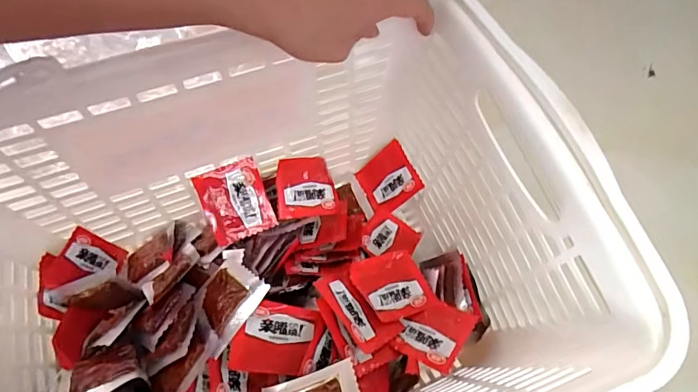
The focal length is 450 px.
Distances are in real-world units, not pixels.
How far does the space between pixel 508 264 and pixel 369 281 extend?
4.69 inches

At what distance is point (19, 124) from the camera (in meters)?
0.31

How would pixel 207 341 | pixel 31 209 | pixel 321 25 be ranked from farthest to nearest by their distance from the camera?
pixel 31 209
pixel 207 341
pixel 321 25

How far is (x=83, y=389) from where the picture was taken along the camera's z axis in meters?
0.34

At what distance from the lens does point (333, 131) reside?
0.45 metres

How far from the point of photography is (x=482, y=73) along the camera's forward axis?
0.33m

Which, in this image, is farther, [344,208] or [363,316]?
[344,208]

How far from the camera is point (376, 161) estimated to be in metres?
0.49

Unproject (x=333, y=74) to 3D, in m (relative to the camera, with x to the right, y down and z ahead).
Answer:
(-0.013, -0.104, 0.384)

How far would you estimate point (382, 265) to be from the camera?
41.6 centimetres

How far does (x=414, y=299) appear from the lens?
41.1 cm

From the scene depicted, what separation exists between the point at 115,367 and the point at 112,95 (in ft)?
0.67

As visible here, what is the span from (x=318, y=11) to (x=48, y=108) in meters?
0.20

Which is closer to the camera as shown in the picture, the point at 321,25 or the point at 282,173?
the point at 321,25

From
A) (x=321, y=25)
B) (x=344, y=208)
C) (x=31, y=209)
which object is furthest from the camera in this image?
(x=344, y=208)

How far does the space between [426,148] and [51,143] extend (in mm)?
306

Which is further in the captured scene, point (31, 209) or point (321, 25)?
point (31, 209)

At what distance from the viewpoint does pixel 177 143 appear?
1.254 ft

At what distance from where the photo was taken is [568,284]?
29.8cm

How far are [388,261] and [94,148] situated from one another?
0.873 ft

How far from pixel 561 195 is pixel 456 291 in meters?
0.15

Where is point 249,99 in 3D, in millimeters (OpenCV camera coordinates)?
(-83, -80, 372)

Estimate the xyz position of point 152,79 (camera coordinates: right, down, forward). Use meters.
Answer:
(-0.139, -0.083, 0.318)
